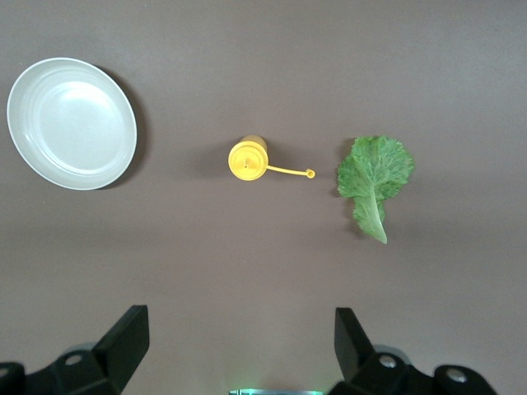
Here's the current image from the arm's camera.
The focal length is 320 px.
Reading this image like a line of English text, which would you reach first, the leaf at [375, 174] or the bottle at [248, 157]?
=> the bottle
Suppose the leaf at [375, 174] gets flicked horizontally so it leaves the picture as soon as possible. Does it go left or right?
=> right
